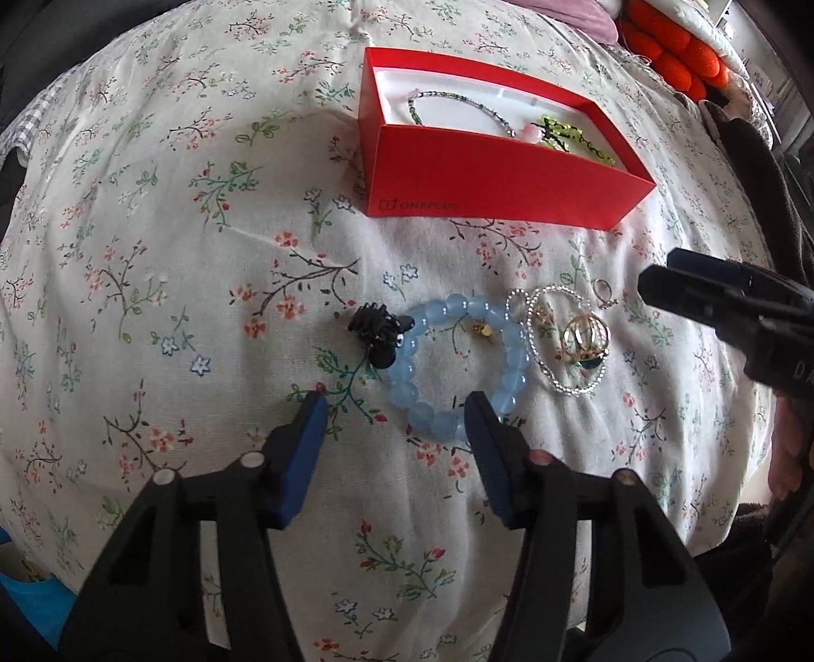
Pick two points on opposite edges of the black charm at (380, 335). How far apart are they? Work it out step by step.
Physical span ≈ 2.2 cm
Edge pixels: (351, 319), (400, 346)
Span in the image = sqrt((400 - 351)^2 + (346 - 319)^2) = 56 px
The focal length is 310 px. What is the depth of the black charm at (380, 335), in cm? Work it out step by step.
Distance = focal length * physical span / span in the image = 310 * 2.2 / 56 = 12.2 cm
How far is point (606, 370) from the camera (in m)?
0.151
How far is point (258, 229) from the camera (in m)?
0.139
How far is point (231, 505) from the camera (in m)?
0.057
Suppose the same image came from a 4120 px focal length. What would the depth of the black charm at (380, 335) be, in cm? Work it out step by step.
Distance = focal length * physical span / span in the image = 4120 * 2.2 / 56 = 161.9 cm
